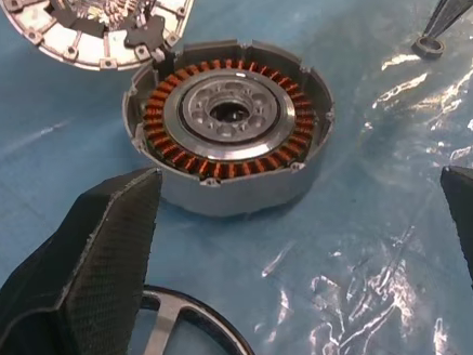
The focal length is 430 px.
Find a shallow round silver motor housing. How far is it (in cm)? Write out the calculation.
Location: (230, 116)
Edges: (132, 140), (334, 115)
Apparent size = √((334 - 132)² + (140 - 115)²) = 204 px
Real size ≈ 8.9 cm
Depth = focal length · real size / apparent size = 430 · 8.9 / 204 = 18.8 cm
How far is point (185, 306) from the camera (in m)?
0.155
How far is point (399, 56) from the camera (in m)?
0.280
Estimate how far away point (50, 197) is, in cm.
19.1
